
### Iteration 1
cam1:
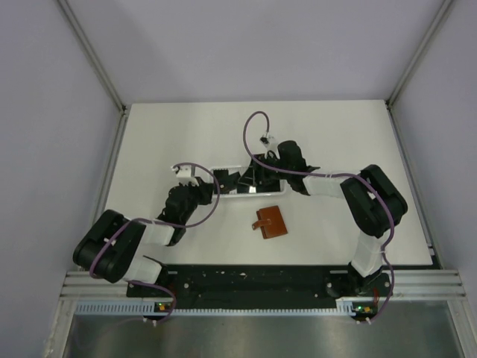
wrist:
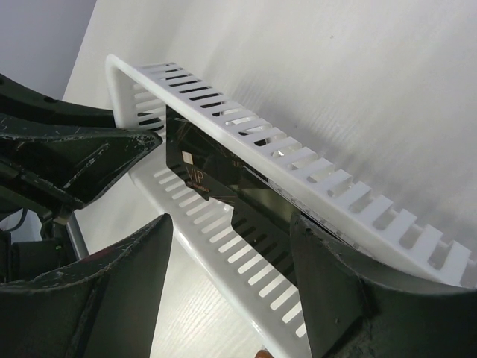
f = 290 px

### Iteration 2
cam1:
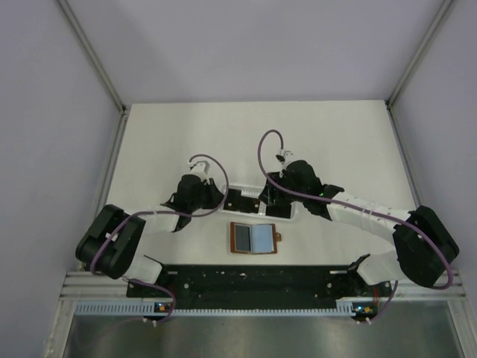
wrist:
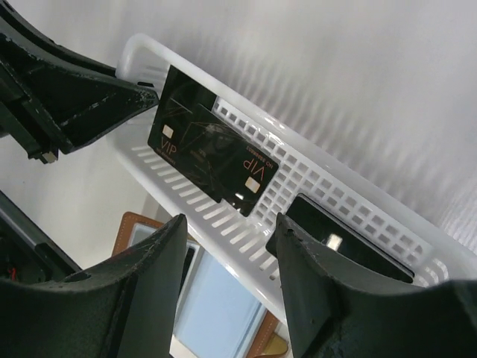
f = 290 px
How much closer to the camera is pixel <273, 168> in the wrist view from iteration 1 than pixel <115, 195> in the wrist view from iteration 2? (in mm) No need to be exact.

196 mm

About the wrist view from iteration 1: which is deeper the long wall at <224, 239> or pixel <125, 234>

pixel <125, 234>

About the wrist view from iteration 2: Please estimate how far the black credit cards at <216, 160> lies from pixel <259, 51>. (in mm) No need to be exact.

~91 mm

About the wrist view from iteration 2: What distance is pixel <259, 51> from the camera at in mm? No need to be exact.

~227 mm

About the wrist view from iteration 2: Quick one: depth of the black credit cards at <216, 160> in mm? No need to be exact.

~235 mm

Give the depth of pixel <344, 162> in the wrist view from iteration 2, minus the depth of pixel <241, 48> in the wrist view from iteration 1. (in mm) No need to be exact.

-50 mm

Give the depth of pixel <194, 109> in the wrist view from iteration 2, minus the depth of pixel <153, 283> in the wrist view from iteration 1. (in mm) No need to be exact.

122 mm

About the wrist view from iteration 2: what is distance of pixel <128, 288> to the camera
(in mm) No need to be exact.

~66 mm

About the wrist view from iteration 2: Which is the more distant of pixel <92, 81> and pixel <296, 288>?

pixel <92, 81>

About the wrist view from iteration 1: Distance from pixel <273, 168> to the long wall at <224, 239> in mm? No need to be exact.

~103 mm

